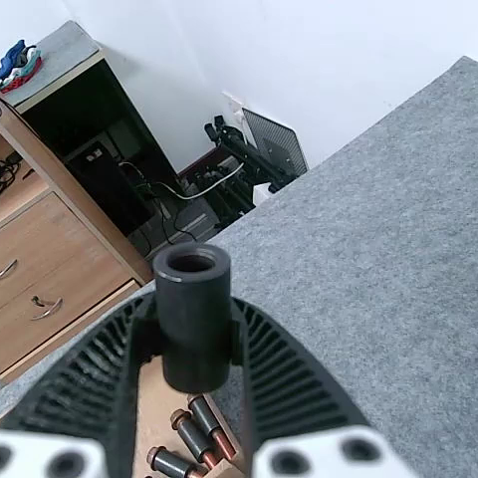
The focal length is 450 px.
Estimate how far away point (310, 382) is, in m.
0.094
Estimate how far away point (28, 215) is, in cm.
113.3
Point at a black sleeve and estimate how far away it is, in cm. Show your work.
Position in the image: (193, 315)
Opposite edges: (157, 322), (231, 314)
Span in the image = sqrt((231 - 157)^2 + (322 - 314)^2) = 74 px
Actual span ≈ 2.0 cm
Depth = focal length * actual span / span in the image = 450 * 2.0 / 74 = 12.2 cm
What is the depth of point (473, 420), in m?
0.307
